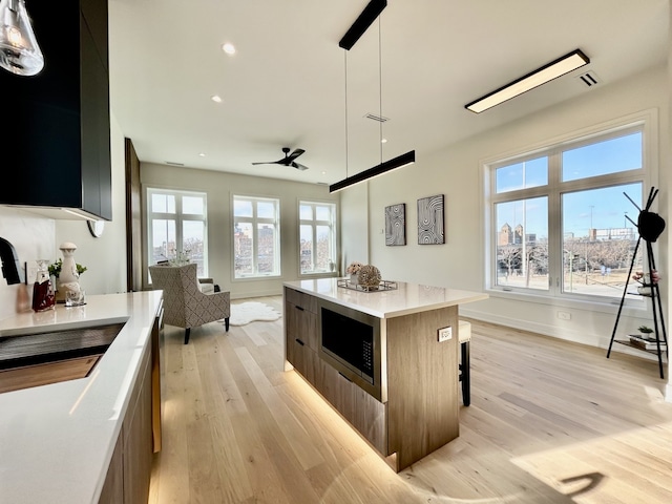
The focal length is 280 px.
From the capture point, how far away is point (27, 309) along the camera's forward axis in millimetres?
1544

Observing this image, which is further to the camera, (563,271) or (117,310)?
(563,271)

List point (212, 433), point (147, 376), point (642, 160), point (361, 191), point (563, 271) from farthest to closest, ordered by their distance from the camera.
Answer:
point (361, 191), point (563, 271), point (642, 160), point (212, 433), point (147, 376)

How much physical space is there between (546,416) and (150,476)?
2.57 meters

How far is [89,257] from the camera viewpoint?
277 cm

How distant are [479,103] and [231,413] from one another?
13.2 ft

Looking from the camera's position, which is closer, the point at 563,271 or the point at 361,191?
the point at 563,271

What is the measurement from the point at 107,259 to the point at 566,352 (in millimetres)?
5483

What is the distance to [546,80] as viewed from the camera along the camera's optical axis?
277 cm

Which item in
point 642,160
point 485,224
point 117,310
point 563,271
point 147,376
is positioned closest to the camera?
point 147,376

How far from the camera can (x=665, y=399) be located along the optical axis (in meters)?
2.20

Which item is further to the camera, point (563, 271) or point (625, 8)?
point (563, 271)

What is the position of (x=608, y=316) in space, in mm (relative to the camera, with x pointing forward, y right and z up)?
(3209, 3128, -741)

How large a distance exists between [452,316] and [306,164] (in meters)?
4.84

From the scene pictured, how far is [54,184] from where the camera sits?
119 centimetres

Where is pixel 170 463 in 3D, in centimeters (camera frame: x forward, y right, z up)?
(163, -97, -124)

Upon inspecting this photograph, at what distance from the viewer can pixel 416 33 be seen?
7.55ft

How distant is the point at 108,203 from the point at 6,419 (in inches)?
67.5

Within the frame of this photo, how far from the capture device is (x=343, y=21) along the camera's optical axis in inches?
85.5

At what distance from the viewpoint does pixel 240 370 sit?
2852 mm

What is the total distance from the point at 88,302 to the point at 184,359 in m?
1.59

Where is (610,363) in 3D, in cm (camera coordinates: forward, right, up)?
(286, 280, -114)

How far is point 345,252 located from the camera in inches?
309
